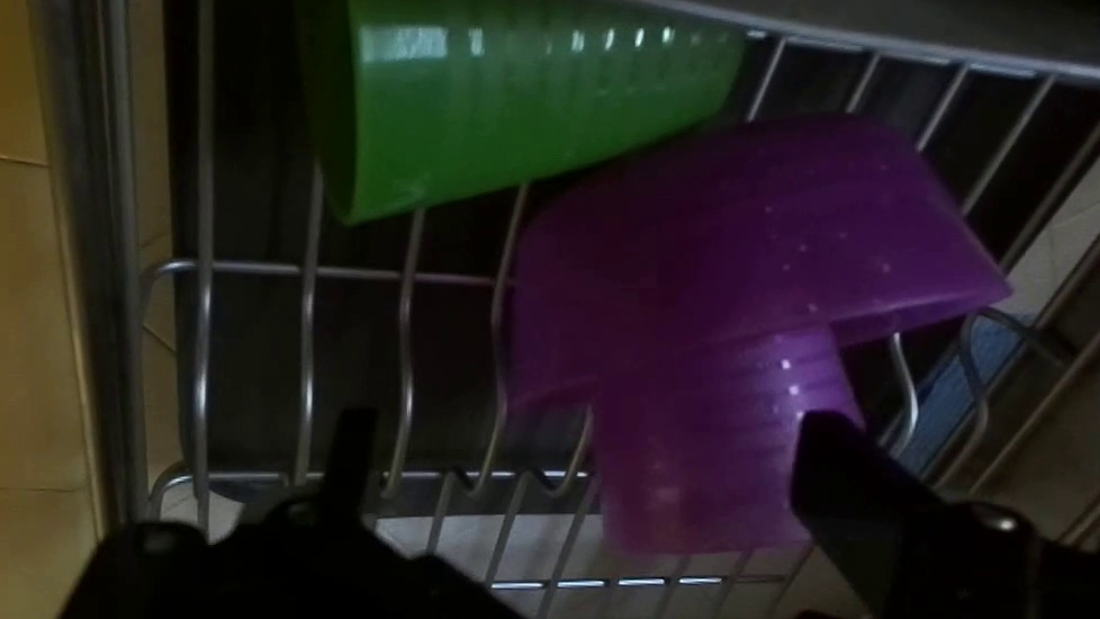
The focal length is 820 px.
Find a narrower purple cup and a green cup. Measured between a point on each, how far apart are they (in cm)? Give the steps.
Narrower purple cup: pixel (705, 465), depth ≈ 20.3 cm
Green cup: pixel (537, 91), depth ≈ 15.3 cm
Difference across the image ≈ 9.0 cm
Depth difference = 20.3 - 15.3 = 5.0 cm
Total distance = √(difference across the image² + depth difference²) = √(9.0² + 5.0²) = 10.3 cm
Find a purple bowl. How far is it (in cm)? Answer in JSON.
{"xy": [738, 239], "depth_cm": 17.0}
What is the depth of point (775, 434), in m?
0.20
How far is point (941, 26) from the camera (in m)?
0.13
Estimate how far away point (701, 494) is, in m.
0.20
